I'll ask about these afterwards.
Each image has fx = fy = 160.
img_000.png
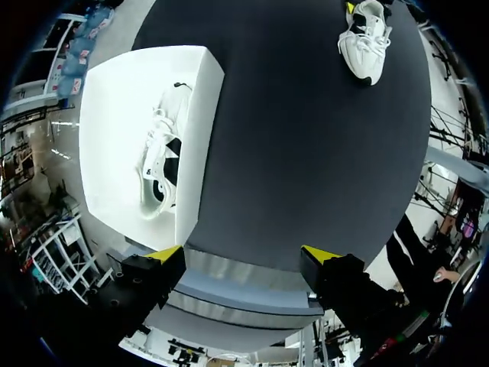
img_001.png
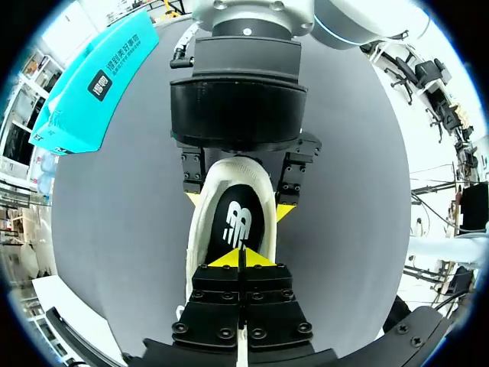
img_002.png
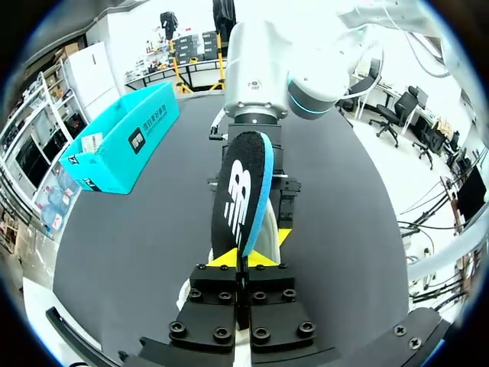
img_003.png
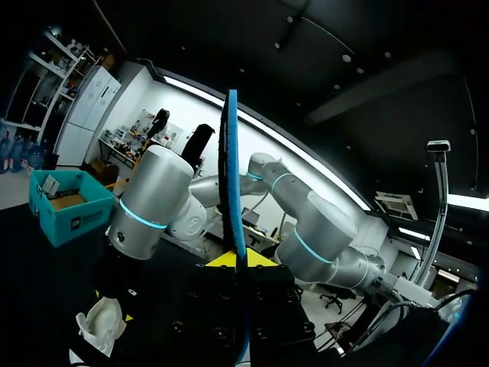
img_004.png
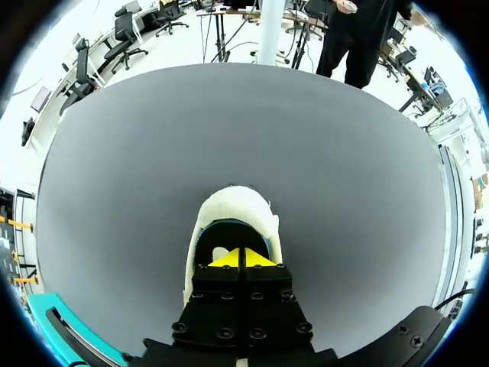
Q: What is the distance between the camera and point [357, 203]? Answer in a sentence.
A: The camera sees point [357, 203] at a depth of 8.2 in.
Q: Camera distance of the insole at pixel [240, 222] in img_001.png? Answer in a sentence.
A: The scene depth at the insole at pixel [240, 222] in img_001.png is 6.9 in.
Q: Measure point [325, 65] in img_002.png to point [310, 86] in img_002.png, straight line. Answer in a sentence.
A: The Euclidean distance from point [325, 65] in img_002.png to point [310, 86] in img_002.png measures 1.8 in.
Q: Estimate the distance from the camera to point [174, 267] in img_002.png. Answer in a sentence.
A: In camera coordinates, point [174, 267] in img_002.png has a depth of 9.6 in.
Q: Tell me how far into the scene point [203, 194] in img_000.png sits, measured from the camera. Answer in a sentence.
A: In camera coordinates, point [203, 194] in img_000.png has a depth of 15.3 in.
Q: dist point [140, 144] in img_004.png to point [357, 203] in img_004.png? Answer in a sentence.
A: The estimated distance from point [357, 203] in img_004.png to point [140, 144] in img_004.png is 14.8 in.
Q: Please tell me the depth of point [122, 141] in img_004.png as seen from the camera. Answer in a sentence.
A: The camera is separated from point [122, 141] in img_004.png by 9.4 in.
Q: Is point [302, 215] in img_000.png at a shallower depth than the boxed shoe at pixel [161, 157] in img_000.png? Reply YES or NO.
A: NO
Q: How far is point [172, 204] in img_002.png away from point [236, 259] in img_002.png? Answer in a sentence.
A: From point [172, 204] in img_002.png to point [236, 259] in img_002.png it is 10.7 in.
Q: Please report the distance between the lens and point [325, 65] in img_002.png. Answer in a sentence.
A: Measured from the camera, point [325, 65] in img_002.png is 6.8 in away.
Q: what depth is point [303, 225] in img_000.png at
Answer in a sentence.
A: Relative to the camera, point [303, 225] in img_000.png sits at a depth of 15.7 in.
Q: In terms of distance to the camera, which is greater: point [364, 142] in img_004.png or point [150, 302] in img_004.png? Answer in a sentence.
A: Looking at point [364, 142] in img_004.png and point [150, 302] in img_004.png, the one further back is point [364, 142] in img_004.png.
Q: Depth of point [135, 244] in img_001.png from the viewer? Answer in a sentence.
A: The range from the camera to point [135, 244] in img_001.png is 8.2 in.
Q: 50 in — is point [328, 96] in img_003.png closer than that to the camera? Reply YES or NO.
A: NO
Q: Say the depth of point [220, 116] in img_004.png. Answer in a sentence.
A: The estimated depth of point [220, 116] in img_004.png from the camera is 9.7 in.
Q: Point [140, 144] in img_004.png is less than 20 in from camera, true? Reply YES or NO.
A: YES
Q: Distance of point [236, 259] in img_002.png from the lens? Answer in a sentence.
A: From the lens, point [236, 259] in img_002.png is about 3.7 in away.
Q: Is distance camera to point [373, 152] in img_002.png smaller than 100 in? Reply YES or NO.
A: YES
